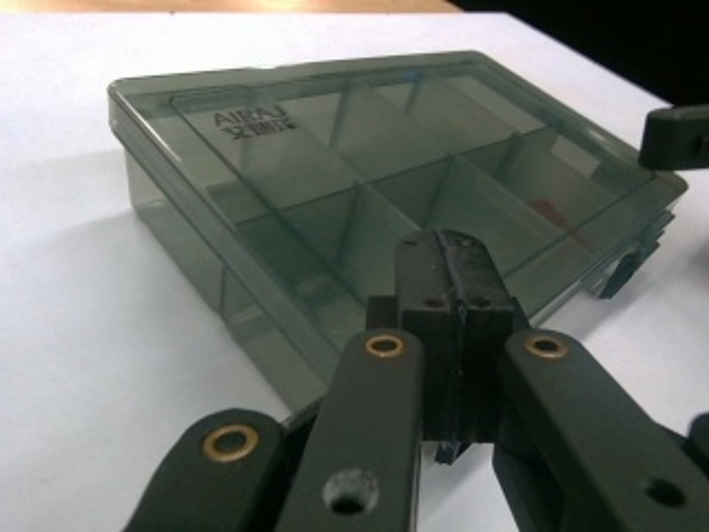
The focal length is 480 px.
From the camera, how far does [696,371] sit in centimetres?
18.9

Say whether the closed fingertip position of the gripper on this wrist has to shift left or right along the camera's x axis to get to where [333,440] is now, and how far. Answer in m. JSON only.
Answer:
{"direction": "left", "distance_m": 0.019}

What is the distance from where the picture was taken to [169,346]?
14.4cm

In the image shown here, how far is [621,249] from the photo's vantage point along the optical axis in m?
0.168

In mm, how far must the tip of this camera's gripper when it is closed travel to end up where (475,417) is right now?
37

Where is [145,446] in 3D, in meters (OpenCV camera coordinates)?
(-0.052, 0.045, 0.123)

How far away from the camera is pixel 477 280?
0.088m

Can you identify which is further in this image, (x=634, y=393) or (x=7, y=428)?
(x=634, y=393)

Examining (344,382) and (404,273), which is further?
(404,273)

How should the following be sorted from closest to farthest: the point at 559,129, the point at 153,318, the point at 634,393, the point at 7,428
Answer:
the point at 7,428 → the point at 153,318 → the point at 634,393 → the point at 559,129

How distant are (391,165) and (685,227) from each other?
0.714 feet

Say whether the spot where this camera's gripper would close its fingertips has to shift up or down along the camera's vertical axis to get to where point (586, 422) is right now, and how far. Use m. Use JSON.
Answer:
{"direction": "down", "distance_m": 0.017}

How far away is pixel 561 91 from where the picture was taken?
1.308 feet

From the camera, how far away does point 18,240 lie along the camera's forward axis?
160 millimetres

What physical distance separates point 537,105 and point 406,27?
0.718 feet

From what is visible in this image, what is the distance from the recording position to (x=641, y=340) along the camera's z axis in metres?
0.194

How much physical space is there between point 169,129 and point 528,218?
12.1 centimetres

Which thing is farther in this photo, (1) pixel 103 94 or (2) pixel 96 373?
(1) pixel 103 94

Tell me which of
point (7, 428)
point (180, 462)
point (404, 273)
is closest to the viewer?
point (180, 462)

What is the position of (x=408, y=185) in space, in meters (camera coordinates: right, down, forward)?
(0.020, -0.029, 0.173)

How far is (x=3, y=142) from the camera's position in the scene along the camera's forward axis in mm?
191

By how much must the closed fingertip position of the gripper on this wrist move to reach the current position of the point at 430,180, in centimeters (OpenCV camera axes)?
(1.2, -3.4, 7.1)

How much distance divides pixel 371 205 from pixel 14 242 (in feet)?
0.374

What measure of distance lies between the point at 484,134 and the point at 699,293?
0.453 ft

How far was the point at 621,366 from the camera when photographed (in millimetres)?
181

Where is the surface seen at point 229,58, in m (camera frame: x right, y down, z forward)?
(-0.074, -0.123, 0.289)

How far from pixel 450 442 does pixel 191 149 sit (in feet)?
0.363
